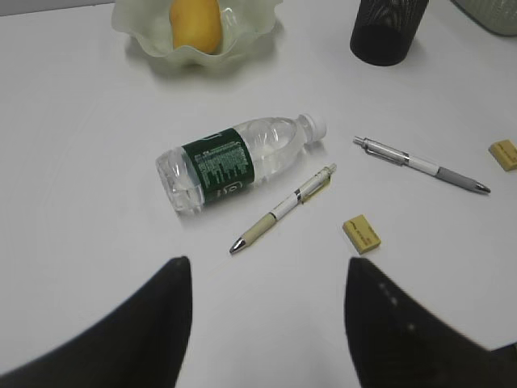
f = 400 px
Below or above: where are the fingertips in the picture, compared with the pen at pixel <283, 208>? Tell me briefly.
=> The fingertips appear below the pen at pixel <283, 208> in the picture.
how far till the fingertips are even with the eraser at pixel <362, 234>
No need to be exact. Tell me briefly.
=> The eraser at pixel <362, 234>: 23 centimeters.
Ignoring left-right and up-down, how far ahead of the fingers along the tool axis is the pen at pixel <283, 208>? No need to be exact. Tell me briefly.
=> Estimated 25 centimeters.
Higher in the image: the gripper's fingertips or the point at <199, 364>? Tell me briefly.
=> In the image, the gripper's fingertips appear higher than the point at <199, 364>.
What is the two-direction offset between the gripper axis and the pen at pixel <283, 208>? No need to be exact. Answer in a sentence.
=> The sideways and vertical offset from the gripper's axis to the pen at pixel <283, 208> is 2 centimeters right and 9 centimeters down.
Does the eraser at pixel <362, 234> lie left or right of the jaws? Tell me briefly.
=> Right!
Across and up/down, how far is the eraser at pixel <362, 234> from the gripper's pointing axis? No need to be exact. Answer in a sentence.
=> It's 9 centimeters right and 11 centimeters down in the gripper's frame.
